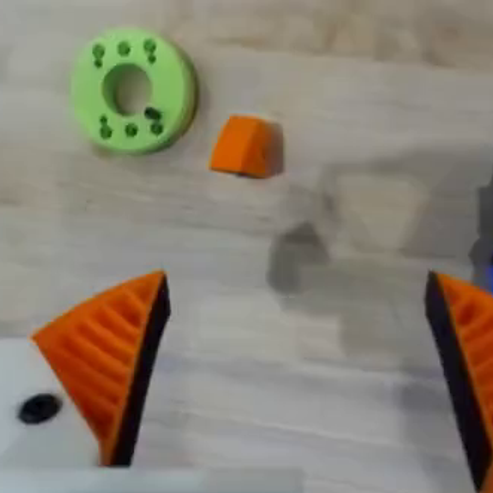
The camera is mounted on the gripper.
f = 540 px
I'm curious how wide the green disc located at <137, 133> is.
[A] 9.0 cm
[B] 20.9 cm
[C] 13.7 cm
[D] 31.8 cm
A
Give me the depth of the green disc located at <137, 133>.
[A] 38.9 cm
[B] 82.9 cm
A
